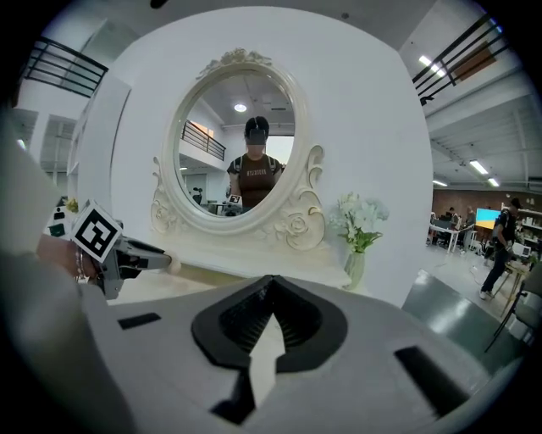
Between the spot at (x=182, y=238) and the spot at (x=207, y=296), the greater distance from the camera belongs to the spot at (x=182, y=238).
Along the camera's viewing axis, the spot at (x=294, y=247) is 369 millimeters out.
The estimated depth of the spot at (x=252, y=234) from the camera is 384 millimeters.
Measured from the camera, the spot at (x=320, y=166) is 327 millimeters away.
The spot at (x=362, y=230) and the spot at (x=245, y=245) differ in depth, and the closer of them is the spot at (x=362, y=230).
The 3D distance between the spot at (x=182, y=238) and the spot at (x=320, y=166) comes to 523 millimeters.
